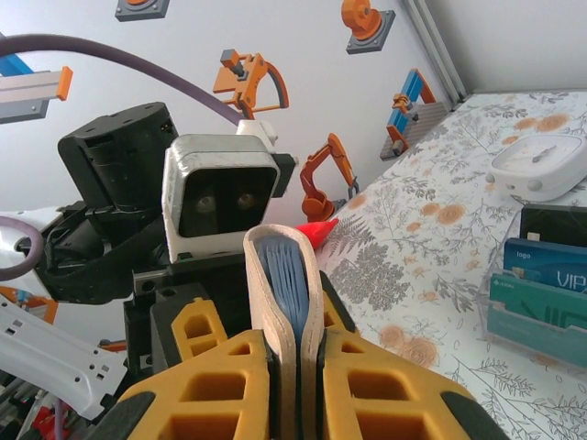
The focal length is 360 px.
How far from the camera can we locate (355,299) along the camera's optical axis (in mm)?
512

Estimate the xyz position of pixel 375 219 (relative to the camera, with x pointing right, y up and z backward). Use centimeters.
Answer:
(14.0, -0.1, -62.5)

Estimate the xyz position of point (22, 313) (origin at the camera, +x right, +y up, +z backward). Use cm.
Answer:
(-30.2, -10.4, -39.7)

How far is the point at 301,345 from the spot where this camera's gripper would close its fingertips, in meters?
0.014

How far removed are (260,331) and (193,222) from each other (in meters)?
0.087

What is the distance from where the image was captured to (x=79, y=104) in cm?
60.1

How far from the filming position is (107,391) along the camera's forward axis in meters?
0.409

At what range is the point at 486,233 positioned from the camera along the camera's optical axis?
17.77 inches

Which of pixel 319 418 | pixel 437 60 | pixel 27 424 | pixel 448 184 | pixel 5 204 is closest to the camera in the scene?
pixel 319 418

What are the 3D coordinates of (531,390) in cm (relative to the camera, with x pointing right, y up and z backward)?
(19.9, -14.3, -30.0)

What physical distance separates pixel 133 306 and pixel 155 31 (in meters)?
0.592

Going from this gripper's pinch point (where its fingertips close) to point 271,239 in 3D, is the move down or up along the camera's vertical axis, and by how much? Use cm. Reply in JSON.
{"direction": "up", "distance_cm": 2.8}

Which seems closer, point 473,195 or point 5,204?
point 473,195

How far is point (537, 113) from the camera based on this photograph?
56.3 cm

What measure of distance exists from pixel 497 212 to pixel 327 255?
276mm

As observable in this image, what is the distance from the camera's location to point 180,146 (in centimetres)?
14.6

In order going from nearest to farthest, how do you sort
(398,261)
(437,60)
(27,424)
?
(398,261) < (437,60) < (27,424)

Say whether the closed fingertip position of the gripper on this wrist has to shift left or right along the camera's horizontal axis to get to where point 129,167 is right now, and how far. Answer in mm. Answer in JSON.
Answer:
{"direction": "left", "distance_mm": 96}

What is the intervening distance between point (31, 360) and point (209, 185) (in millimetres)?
370

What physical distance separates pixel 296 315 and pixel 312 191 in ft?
2.326

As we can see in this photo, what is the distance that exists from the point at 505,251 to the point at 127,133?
1.121 feet

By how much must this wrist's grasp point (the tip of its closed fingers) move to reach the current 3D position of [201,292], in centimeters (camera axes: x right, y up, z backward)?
(-4.2, 0.1, -6.8)

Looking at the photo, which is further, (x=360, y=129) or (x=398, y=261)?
(x=360, y=129)

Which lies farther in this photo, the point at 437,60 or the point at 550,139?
the point at 437,60

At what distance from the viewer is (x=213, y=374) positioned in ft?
0.232

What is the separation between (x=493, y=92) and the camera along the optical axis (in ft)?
2.270

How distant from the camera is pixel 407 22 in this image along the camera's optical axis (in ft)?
2.425
